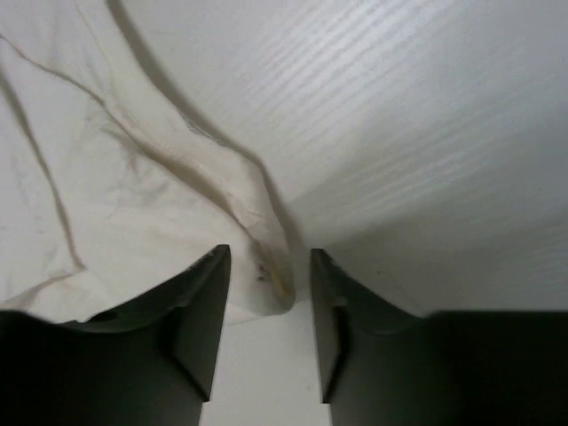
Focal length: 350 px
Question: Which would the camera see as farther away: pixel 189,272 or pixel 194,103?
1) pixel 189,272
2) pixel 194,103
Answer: 2) pixel 194,103

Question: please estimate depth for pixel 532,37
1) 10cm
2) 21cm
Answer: 1) 10cm

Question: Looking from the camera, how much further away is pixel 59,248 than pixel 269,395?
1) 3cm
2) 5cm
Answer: 2) 5cm

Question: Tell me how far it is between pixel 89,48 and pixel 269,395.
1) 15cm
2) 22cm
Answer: 2) 22cm

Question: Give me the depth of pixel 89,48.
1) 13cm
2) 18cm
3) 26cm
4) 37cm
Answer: 2) 18cm

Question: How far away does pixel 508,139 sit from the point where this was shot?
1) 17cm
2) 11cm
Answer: 2) 11cm

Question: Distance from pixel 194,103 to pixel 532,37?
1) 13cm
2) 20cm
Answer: 1) 13cm

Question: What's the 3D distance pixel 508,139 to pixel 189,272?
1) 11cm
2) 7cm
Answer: 1) 11cm

